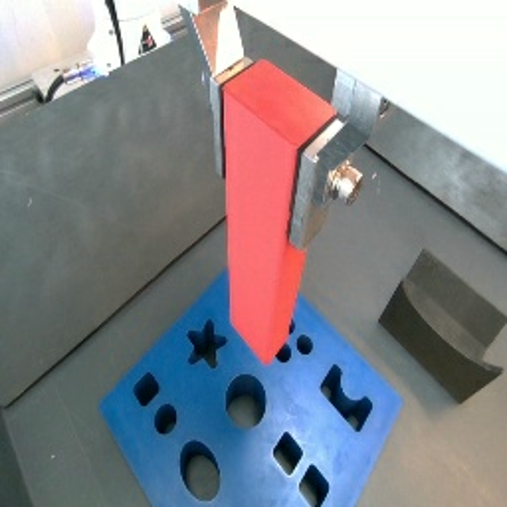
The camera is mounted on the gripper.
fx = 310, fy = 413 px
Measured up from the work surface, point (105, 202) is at 81 mm.
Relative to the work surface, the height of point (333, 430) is 49 mm.
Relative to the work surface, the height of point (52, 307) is 41 mm.
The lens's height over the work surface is 373 mm.
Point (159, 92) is 135 mm above the work surface.
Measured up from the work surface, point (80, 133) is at 135 mm.
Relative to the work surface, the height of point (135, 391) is 44 mm.
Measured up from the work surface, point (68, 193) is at 103 mm.
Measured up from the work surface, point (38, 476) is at 0 mm.
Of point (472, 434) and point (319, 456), point (472, 434) is lower.
